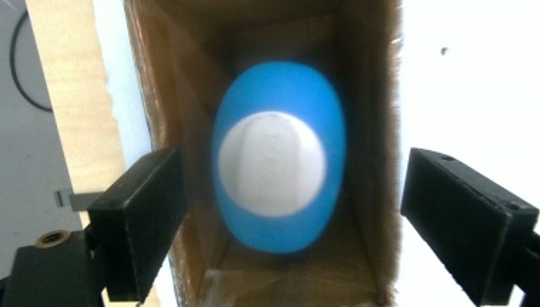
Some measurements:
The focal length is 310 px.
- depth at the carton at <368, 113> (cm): 14
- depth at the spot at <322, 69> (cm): 27
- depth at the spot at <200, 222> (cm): 16
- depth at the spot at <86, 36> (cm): 30
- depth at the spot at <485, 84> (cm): 26
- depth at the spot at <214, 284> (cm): 15
